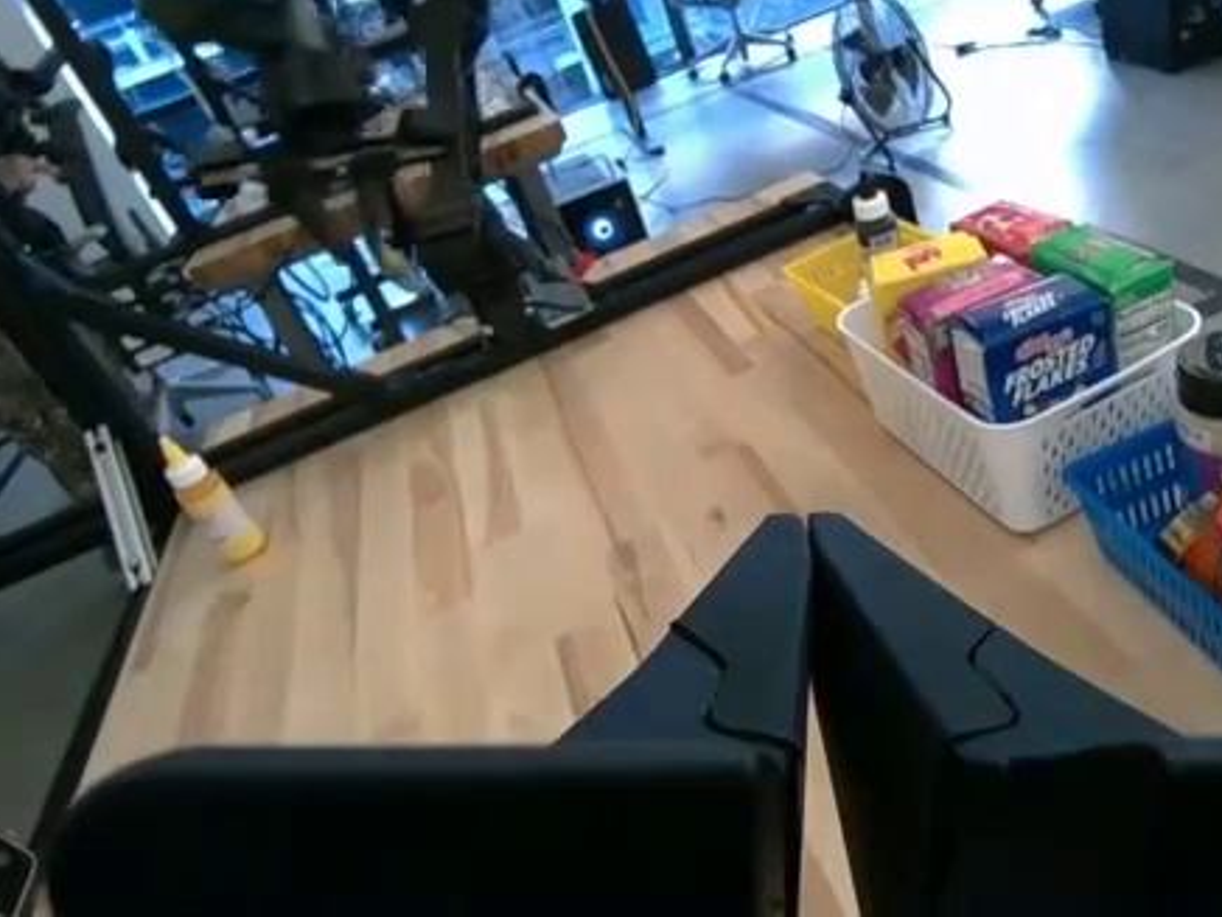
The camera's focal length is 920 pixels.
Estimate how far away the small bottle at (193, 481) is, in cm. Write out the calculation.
Physical span ~ 11.7 cm
Opposite edges: (160, 439), (252, 556)
Span in the image = sqrt((252 - 160)**2 + (556 - 439)**2) = 149 px
Distance = focal length * physical span / span in the image = 920 * 11.7 / 149 = 72.2 cm
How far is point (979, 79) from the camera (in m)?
3.908
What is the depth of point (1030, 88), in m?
3.654
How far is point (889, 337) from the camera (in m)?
0.569
